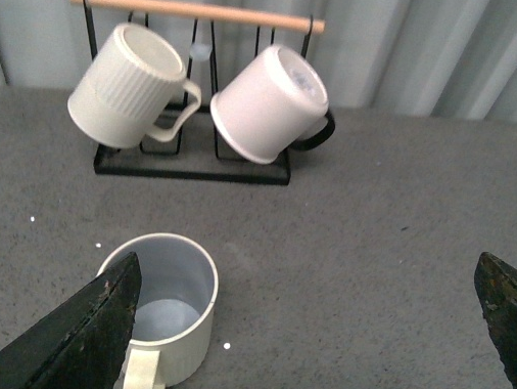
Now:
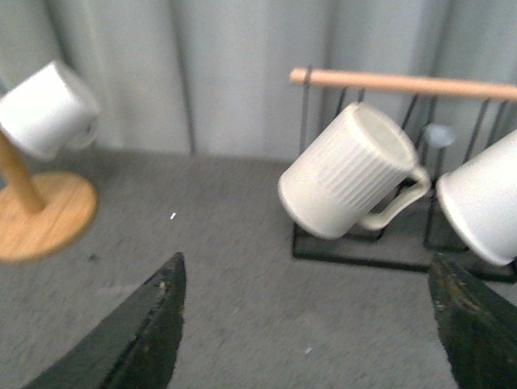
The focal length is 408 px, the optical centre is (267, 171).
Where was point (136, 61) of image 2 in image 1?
out of view
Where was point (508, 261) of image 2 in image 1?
[267, 161]
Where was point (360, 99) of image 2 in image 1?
[146, 23]
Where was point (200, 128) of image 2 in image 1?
[11, 57]
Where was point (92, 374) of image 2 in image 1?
on the gripper
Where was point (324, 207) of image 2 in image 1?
[104, 117]
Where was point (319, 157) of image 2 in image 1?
[96, 71]
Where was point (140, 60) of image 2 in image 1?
out of view
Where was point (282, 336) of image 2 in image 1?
[75, 236]
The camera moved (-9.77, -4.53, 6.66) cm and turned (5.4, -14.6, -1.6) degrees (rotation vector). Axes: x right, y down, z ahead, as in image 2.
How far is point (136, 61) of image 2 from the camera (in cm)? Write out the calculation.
Match in image 1: out of view, so can't triangulate
Estimated depth ≈ 46.6 cm
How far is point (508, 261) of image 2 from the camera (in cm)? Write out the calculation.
Match in image 1: (267, 161)
Lens distortion: small
With the camera's turn undone = (267, 161) rotated by (-5.4, 14.6, 1.6) degrees = (373, 202)
Parallax in x = 373 - 508 = -135 px
Pixels from centre = 373 - 267 = 106 px
Depth = (focal length * move right - pixels from centre * move ahead) / parallax = (408 * (-9.77) - 106 * 6.66) / (-135) = (-3986.16 - 705.96) / (-135) = -4692.12 / (-135) = 34.8 cm
